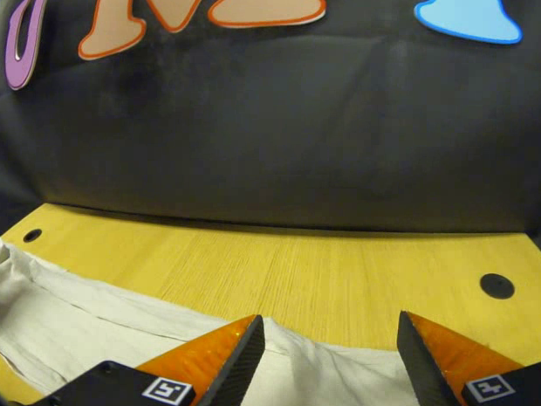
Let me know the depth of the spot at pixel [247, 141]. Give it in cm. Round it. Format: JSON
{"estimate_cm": 38}

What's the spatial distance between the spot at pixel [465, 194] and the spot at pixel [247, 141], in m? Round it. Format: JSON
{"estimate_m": 0.33}

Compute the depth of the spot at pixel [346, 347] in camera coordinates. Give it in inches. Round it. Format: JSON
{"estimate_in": 9}

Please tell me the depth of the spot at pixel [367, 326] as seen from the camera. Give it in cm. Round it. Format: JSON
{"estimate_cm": 26}

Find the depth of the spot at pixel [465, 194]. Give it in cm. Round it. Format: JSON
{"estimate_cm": 34}

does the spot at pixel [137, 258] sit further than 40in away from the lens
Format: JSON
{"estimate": false}

